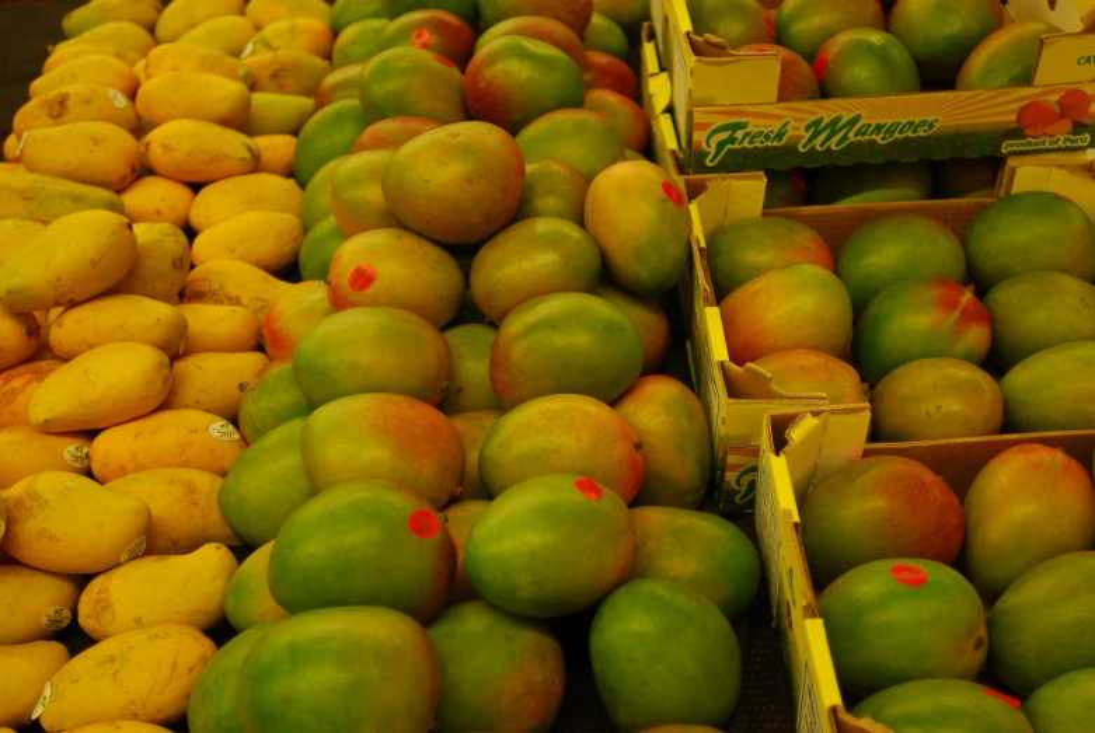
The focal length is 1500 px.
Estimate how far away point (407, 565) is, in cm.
81.1
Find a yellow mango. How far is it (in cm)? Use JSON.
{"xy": [159, 593], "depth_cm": 96.4}
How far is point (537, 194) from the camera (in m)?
1.073
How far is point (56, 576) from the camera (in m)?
0.988
